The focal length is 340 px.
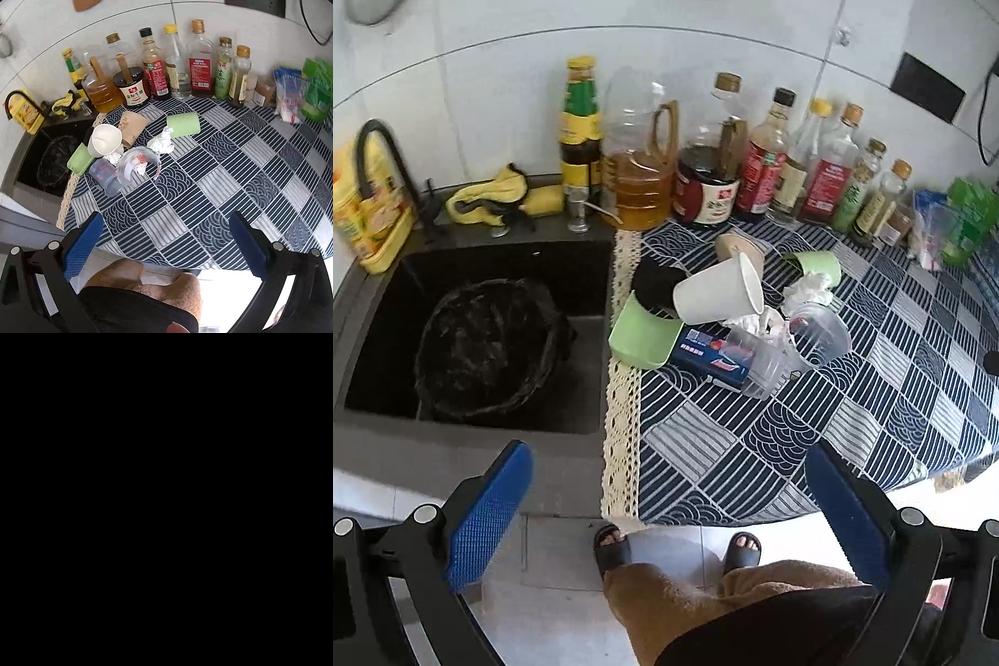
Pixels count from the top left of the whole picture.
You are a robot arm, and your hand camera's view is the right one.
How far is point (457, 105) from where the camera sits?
392 mm

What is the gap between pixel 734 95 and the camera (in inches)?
14.71

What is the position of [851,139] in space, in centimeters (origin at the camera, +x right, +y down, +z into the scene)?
(30.6, -32.9, 44.2)

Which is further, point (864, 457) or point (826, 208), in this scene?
point (826, 208)

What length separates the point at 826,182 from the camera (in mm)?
507

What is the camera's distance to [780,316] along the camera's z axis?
1.433ft

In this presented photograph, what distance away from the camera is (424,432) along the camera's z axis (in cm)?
32.2

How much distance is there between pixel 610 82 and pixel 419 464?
555mm

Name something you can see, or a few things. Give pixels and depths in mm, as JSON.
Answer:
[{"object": "bin", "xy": [487, 347], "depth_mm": 568}, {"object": "blue box", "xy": [714, 353], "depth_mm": 389}]

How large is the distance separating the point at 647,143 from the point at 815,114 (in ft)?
0.853

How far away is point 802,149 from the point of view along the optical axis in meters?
0.456

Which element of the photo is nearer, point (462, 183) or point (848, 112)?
point (848, 112)

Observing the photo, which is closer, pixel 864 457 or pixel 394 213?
pixel 864 457

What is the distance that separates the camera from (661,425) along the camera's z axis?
0.354 metres

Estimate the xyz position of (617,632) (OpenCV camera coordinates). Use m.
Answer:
(-0.172, 1.006, 0.809)

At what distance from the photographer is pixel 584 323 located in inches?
25.18

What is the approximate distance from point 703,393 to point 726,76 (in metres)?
0.414

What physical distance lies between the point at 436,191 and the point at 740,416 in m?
0.673
